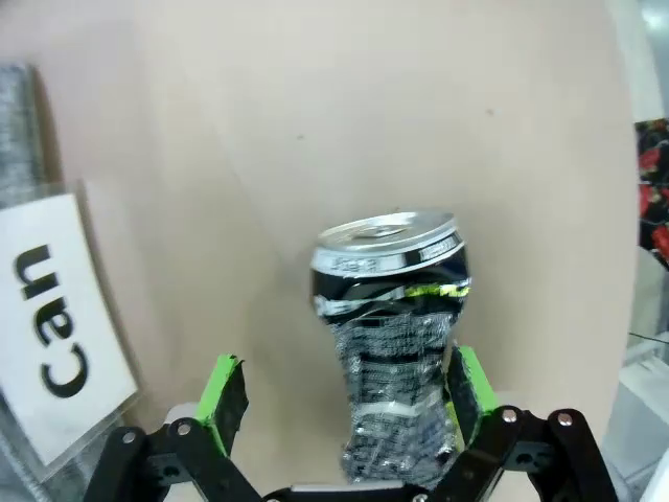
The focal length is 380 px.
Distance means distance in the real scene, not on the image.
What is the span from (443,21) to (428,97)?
39 millimetres

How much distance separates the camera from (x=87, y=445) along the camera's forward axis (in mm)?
136

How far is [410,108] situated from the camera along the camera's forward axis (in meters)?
0.155

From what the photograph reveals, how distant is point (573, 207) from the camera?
0.541 feet

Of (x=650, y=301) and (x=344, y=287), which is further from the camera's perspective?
(x=650, y=301)

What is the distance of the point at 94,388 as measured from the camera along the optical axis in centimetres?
14.9

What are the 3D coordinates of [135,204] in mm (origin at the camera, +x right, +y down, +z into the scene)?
(-96, -26, 164)

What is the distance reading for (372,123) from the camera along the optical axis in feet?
0.515

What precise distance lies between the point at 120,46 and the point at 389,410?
20.7 cm

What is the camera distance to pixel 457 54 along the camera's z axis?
0.488 feet

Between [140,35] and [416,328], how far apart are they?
181mm

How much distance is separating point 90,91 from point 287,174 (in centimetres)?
11.3

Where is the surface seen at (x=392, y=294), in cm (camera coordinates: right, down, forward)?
(1.8, 1.1, 12.0)

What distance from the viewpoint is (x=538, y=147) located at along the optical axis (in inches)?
6.24

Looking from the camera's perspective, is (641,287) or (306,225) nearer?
(306,225)

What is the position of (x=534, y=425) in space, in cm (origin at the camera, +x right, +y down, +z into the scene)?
(5.7, 4.7, 9.1)

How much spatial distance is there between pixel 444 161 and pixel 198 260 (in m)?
0.122

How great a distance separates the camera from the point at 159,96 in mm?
152

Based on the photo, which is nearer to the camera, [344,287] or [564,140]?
[344,287]

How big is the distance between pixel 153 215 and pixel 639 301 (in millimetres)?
1575

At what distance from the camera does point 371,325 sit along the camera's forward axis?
128 mm

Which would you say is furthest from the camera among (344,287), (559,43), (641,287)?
(641,287)

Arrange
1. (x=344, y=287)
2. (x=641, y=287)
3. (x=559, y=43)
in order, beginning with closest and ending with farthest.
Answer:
(x=344, y=287), (x=559, y=43), (x=641, y=287)
